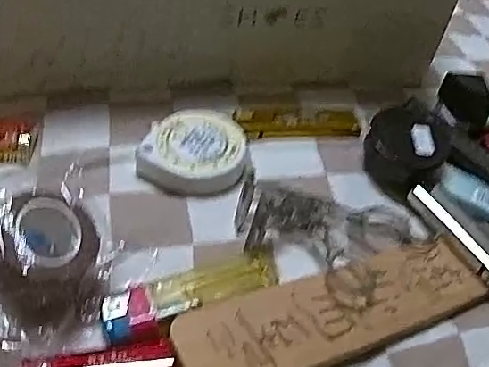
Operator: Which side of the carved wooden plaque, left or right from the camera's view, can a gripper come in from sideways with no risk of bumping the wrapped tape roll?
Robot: Right.
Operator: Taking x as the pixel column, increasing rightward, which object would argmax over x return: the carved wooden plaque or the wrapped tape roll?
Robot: The carved wooden plaque.
